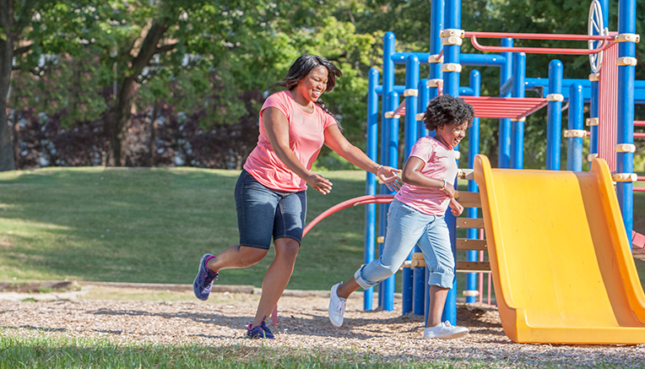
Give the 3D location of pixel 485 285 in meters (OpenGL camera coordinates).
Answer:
(2.88, -1.80, -23.36)

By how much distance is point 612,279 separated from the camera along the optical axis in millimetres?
8563

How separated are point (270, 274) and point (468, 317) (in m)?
3.41

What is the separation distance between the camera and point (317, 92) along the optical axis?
26.9 feet

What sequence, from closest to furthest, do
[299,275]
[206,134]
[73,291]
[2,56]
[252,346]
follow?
[252,346], [73,291], [299,275], [2,56], [206,134]

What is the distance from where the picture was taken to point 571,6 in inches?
981

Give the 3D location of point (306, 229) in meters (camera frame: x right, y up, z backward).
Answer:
(-0.11, -0.32, -9.37)

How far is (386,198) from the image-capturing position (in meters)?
9.77

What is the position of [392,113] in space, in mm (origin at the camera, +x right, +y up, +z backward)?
(677, 689, -12790)

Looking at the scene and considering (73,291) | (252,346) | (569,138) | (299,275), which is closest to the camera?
(252,346)

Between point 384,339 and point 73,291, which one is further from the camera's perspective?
point 73,291

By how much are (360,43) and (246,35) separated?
6372 mm

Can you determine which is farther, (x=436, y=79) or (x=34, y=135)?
(x=34, y=135)

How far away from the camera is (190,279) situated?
20059 mm

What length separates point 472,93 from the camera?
12.5 m

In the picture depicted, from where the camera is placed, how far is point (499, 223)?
857 cm

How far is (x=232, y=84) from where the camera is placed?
124 feet

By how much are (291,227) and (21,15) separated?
30.9 m

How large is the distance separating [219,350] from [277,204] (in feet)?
4.69

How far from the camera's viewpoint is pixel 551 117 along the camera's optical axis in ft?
36.0

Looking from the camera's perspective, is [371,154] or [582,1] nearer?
[371,154]

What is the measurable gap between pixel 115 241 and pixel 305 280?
19.9 ft

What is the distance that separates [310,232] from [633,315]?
20959mm
